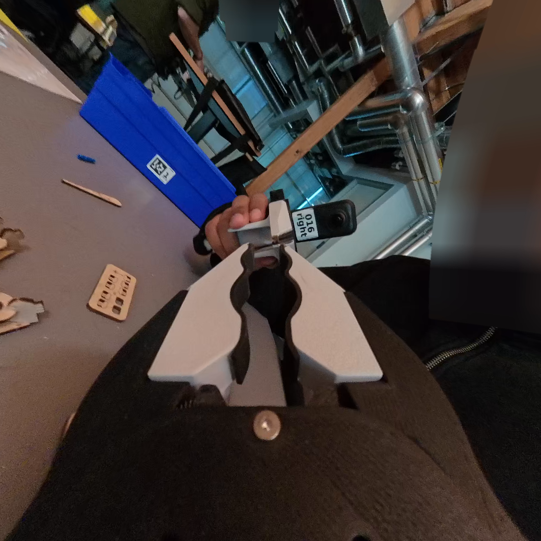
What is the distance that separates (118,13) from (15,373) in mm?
2015

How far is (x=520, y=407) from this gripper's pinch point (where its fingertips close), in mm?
243

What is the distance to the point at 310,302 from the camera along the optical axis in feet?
0.296

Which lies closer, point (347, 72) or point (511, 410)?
point (511, 410)

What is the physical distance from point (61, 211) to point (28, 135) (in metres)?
0.107

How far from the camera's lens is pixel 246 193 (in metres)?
2.687

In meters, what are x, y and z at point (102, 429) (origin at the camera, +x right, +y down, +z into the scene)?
(-0.039, 0.037, 0.053)

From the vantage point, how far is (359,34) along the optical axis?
2.259m

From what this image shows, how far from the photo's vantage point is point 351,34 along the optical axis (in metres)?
2.241

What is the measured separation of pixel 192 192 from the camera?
43.3 centimetres

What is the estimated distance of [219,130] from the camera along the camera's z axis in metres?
2.273

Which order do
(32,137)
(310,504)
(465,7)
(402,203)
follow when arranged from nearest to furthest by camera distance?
(310,504) → (32,137) → (465,7) → (402,203)

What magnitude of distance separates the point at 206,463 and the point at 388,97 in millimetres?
3156

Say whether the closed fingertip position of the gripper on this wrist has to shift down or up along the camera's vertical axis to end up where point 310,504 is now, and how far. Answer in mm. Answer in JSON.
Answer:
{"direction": "down", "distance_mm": 55}

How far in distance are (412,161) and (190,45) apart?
2.430 m

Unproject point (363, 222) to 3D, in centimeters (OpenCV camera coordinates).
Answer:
(127.8, -66.1, 312.4)

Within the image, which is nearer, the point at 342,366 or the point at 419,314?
the point at 342,366

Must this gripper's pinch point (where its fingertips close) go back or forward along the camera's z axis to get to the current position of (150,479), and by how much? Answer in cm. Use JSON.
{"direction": "back", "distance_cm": 11.0}

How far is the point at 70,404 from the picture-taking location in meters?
0.106

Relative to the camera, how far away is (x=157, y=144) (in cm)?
38.9

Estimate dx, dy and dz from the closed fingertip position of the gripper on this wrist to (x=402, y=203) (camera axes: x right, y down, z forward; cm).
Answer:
(179.9, -89.4, 294.0)

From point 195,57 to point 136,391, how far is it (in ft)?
7.075

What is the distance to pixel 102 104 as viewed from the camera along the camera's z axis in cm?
35.6

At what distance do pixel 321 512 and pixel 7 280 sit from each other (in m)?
0.173

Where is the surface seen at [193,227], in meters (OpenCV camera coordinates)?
(-0.150, -0.083, 0.442)

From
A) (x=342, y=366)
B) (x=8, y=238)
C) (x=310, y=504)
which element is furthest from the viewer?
(x=8, y=238)

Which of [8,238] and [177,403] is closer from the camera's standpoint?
[177,403]
